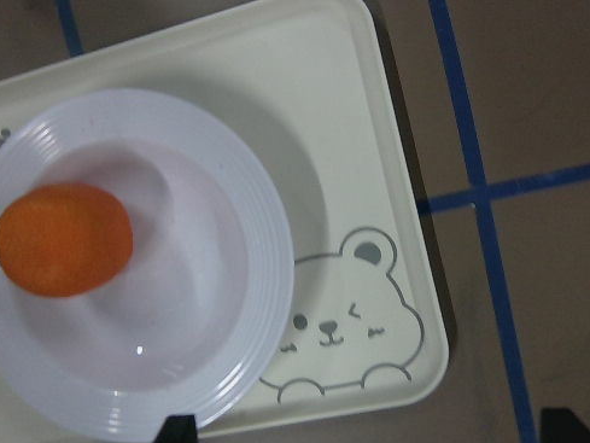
Estimate the camera's range to pixel (472,390). (Unit: cm) No need to be exact. Answer in JSON. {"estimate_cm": 34}
In the actual world, pixel (514,74) is how far from pixel (392,157) in cm? No need to be exact. Answer in JSON. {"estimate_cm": 9}
For pixel (56,310) and pixel (422,211), whose distance to the camera is larger? Answer in JSON. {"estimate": "pixel (56,310)"}
Distance, pixel (402,310) to pixel (56,310) in cm? No need to be exact. Answer in JSON. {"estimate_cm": 24}
How far from pixel (243,262) is pixel (422,211) in cm? No need to be exact. Answer in JSON. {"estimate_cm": 12}
Distance of pixel (392,157) from the lens in cm? No need to be exact. Answer in JSON. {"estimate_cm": 34}
camera to pixel (402,310) distance pls
(Unit: cm) No need to be exact. Answer in JSON. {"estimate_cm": 34}
